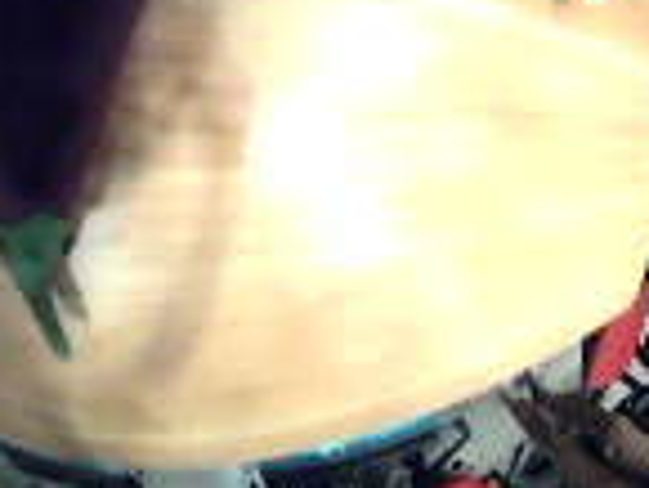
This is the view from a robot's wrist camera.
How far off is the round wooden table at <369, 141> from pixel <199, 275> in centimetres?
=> About 11.5 cm.
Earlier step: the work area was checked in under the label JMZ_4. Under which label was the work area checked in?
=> The work area was checked in under the label JMZ_4.
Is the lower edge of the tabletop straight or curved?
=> The lower edge of the tabletop is curved.
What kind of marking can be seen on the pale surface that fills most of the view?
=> Faint wood-like grain streaks
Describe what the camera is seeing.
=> The view is blurry and mostly filled by a light, wood-coloured tabletop with a bright glare on it. A dark shape with a green pointed tip comes in from the left. Beyond the table's edge, there is a jumble of dark, grey and red things that are hard to make out.
